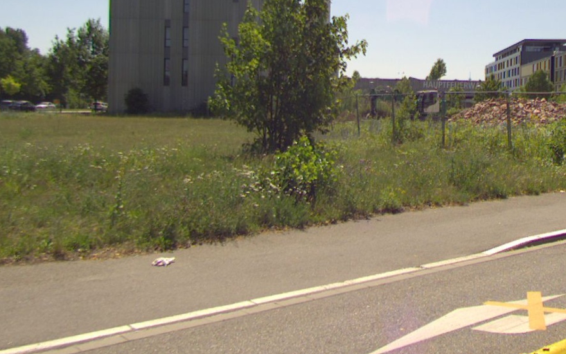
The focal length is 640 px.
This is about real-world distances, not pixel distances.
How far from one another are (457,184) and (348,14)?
7403 mm

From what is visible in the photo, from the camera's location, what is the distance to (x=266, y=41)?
1533 centimetres

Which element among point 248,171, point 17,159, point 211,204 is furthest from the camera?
point 17,159

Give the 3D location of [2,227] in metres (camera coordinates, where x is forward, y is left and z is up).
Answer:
(6.97, 2.83, -0.48)

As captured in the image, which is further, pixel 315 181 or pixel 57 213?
pixel 315 181

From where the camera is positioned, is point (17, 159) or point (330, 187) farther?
point (17, 159)

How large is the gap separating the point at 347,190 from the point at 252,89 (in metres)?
7.58

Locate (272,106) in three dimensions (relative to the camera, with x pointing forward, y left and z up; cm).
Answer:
(1798, 27, 190)

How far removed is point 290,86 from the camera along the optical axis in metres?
16.3

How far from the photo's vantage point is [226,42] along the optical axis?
667 inches

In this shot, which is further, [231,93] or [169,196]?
[231,93]

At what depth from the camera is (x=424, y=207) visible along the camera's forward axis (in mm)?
9577

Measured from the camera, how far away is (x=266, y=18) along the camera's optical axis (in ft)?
55.4

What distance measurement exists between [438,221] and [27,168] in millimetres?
7037

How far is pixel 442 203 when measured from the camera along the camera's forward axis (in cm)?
981

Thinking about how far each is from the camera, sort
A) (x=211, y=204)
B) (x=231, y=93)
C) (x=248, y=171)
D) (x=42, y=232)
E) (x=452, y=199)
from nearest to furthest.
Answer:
(x=42, y=232), (x=211, y=204), (x=248, y=171), (x=452, y=199), (x=231, y=93)

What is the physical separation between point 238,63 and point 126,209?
31.2 feet

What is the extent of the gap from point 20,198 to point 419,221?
5511 mm

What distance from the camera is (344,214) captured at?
342 inches

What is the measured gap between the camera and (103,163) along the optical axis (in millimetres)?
12880

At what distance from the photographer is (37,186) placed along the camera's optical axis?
34.5 ft

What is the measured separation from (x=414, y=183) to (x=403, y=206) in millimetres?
872

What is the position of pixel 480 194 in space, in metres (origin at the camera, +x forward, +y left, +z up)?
(10.48, -3.34, -0.31)
